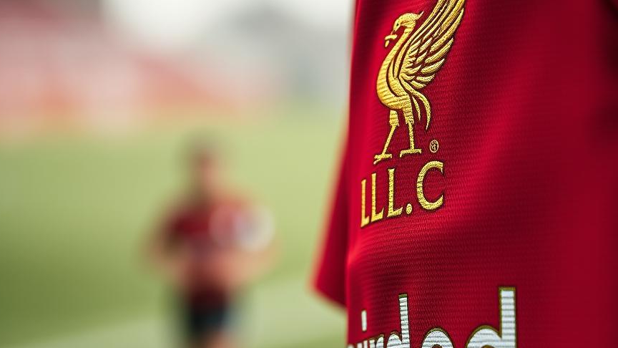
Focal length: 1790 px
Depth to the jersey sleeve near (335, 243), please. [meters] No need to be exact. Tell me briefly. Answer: Roughly 2.0 m.
